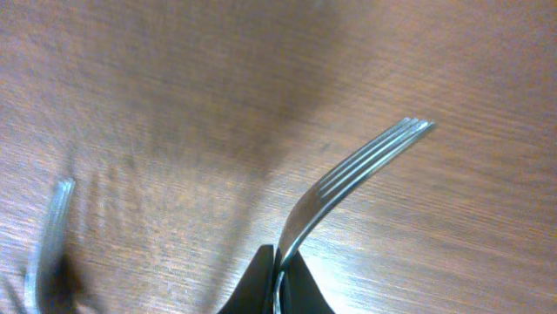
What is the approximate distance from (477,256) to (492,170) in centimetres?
4.4

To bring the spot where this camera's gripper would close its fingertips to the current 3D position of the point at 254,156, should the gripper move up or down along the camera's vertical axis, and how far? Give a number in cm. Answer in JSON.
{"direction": "up", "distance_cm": 3.5}

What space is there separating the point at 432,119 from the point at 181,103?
11.5 cm

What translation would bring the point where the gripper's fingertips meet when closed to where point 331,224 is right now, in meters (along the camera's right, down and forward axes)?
(0.026, -0.002, 0.039)

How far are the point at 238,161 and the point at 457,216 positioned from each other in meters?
0.110

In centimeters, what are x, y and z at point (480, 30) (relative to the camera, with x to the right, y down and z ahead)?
(9.4, -5.8, 12.8)

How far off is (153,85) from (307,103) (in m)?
0.069

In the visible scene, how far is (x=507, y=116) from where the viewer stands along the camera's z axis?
0.440 feet

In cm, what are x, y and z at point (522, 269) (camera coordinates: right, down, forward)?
(12.8, 5.9, 14.5)

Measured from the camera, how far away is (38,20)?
121mm

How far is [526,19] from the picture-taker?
0.426 ft

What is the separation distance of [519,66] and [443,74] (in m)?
0.038

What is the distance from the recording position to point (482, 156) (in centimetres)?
13.6

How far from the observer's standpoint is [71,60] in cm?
12.2

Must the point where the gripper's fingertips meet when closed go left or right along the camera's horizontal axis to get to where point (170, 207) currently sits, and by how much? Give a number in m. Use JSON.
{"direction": "left", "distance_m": 0.048}

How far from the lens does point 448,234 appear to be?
138 millimetres

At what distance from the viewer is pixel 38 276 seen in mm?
129

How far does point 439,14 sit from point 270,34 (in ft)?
0.254

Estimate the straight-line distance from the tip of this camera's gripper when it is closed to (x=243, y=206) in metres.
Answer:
0.040

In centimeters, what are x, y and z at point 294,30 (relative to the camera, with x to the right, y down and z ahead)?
(0.8, -5.5, 12.4)

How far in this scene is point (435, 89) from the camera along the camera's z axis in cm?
13.0

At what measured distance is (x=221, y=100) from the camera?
0.126 m
